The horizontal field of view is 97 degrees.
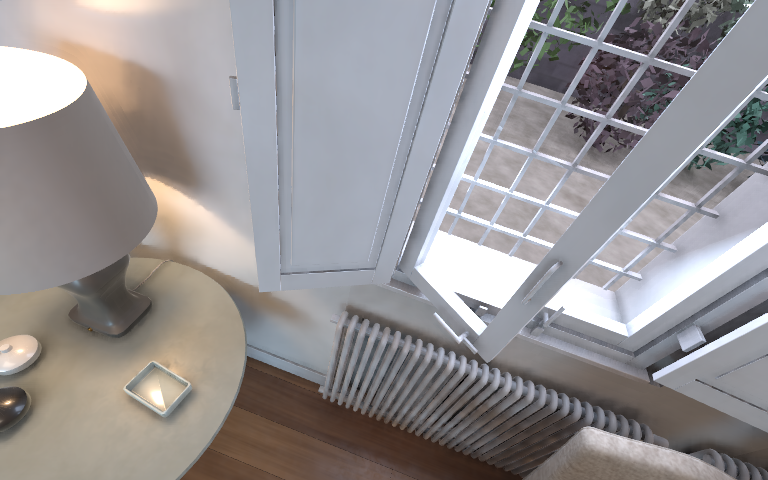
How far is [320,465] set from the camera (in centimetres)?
153.4

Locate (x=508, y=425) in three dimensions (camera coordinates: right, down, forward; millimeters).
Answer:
(470, 700, 1276)

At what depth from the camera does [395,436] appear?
5.507 feet

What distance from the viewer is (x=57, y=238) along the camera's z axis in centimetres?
68.0

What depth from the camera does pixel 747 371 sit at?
816 millimetres

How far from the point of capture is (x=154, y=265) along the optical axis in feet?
4.22

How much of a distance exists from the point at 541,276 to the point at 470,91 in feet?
1.30

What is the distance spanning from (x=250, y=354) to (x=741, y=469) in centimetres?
198.1

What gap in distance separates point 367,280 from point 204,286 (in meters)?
0.70

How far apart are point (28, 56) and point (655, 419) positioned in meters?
2.04

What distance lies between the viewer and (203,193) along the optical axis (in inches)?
41.74

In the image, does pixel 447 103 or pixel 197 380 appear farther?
pixel 197 380

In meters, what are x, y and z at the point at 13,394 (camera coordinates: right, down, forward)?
(-0.968, 0.404, 0.883)

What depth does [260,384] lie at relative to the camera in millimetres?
1719

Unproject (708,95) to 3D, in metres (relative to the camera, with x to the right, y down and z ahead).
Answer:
(0.400, -0.178, 0.416)

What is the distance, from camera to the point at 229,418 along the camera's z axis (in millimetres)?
1589

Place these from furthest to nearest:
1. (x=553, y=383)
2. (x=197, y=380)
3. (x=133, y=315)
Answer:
(x=553, y=383) → (x=133, y=315) → (x=197, y=380)

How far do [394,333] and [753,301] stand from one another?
0.98 m

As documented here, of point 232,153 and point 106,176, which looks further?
point 232,153

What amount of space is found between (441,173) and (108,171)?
73.3cm

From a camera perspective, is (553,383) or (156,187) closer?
(156,187)

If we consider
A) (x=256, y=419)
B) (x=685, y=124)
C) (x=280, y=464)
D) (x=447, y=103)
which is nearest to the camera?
(x=685, y=124)

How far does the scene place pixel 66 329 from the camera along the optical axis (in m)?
1.07
